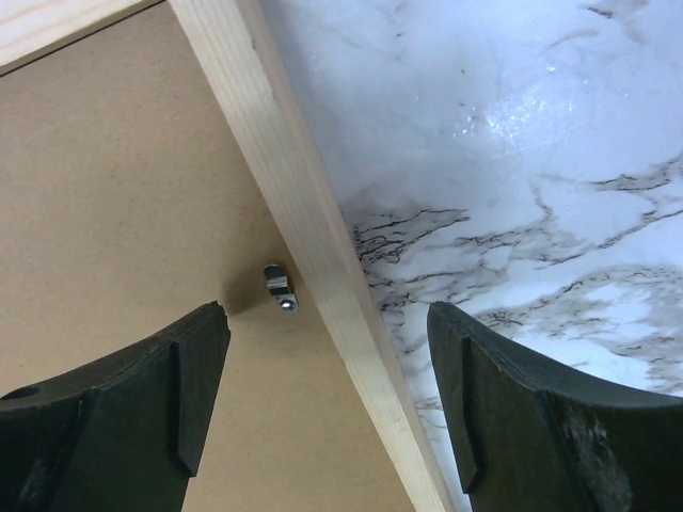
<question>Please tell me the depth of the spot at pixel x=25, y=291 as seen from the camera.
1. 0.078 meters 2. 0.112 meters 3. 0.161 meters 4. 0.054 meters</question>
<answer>3</answer>
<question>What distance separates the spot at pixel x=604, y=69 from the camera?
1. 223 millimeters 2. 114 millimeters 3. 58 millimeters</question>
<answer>2</answer>
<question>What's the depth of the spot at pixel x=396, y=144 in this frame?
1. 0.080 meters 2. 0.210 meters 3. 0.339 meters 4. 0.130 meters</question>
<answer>4</answer>
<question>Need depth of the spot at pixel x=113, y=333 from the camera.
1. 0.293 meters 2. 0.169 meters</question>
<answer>2</answer>
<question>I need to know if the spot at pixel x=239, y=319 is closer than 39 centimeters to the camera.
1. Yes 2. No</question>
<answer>1</answer>
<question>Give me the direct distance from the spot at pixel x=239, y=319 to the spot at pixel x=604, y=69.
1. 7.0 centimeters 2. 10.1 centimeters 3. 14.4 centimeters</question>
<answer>3</answer>
